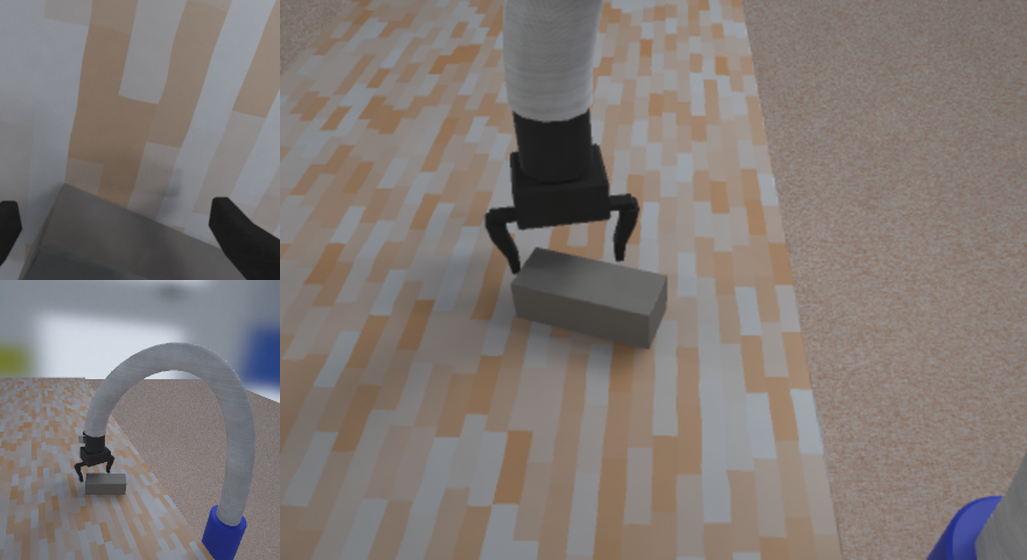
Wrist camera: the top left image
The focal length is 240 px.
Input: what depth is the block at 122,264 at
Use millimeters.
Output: Approximately 86 millimeters.
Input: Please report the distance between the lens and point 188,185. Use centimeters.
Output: Roughly 12 centimeters from the viewpoint.
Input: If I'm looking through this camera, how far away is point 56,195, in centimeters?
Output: The depth is 11 centimeters.
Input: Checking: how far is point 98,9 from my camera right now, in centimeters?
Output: I'd say 9 centimeters.
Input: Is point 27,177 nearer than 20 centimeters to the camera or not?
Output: yes
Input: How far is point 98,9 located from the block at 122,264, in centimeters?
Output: My estimate is 9 centimeters.
